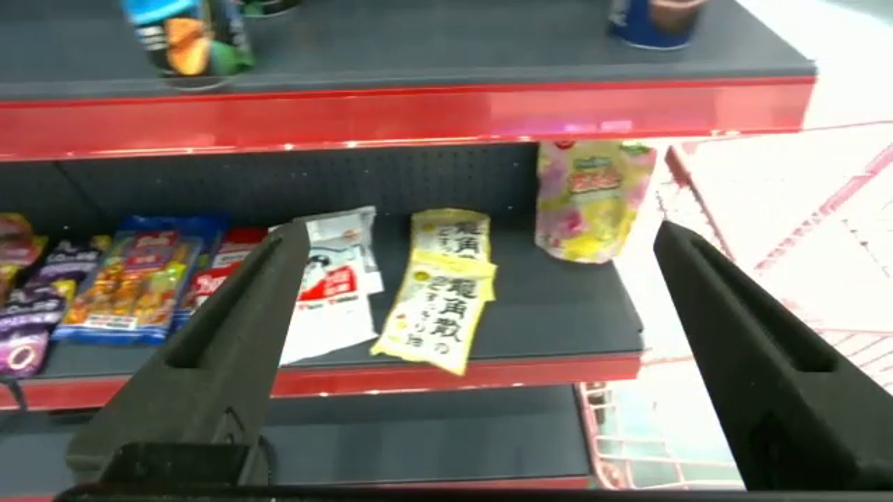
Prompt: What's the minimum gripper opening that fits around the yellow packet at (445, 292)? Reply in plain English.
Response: Width-wise, the yellow packet at (445, 292) comes in at 12.4 centimetres.

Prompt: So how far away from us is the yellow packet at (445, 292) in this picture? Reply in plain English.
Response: The yellow packet at (445, 292) has a depth from the camera of 68.5 centimetres.

